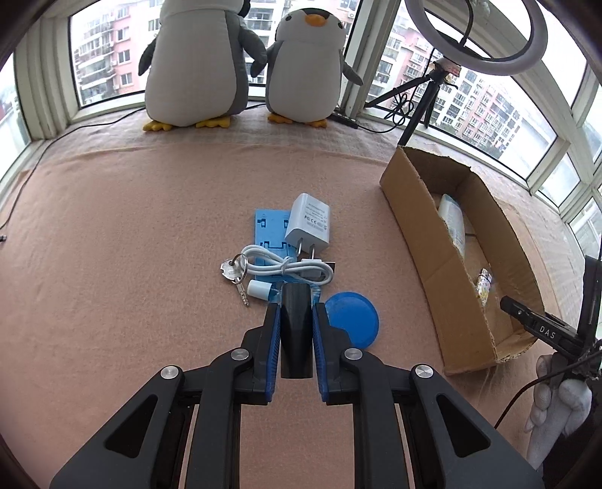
By my estimate, point 177,84 is 234 millimetres from the camera.
The z-distance from the camera to point 368,276 is 203 millimetres.
Depth-wise, of point 344,428 and point 479,185, the nearer is point 344,428.
The photo places point 326,176 at a depth of 271 millimetres.
Seen from the camera, point 361,317 lies at a depth of 166 millimetres.
From the viewpoint of this photo, point 315,306 is 115 millimetres away.
